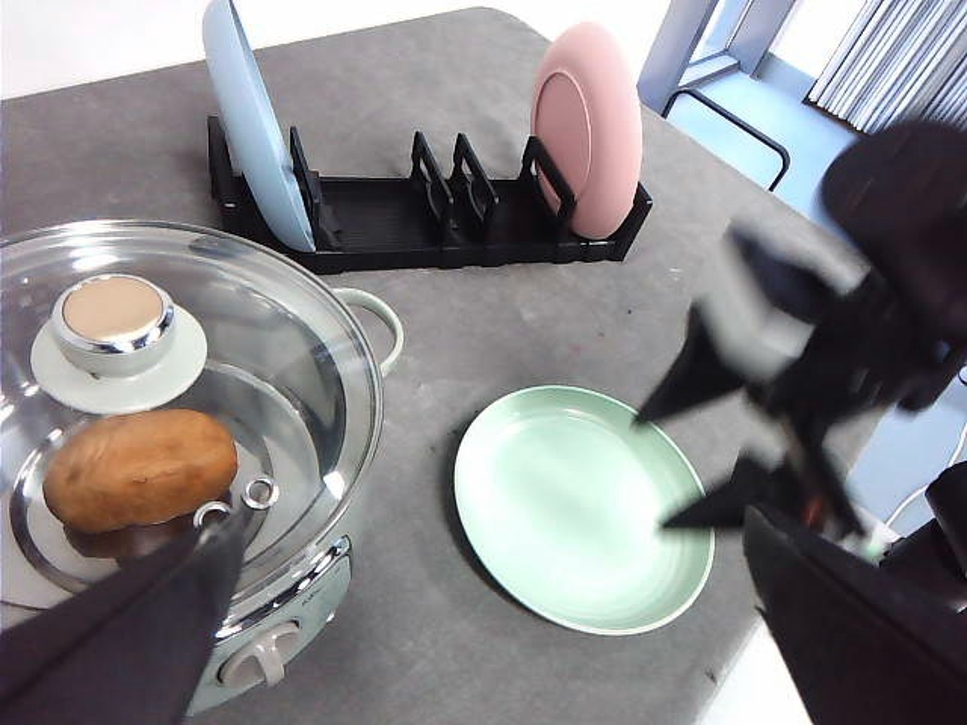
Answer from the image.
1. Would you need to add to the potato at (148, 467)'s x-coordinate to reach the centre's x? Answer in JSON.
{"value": "yes"}
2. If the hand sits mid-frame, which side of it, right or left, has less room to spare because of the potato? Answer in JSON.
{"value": "left"}
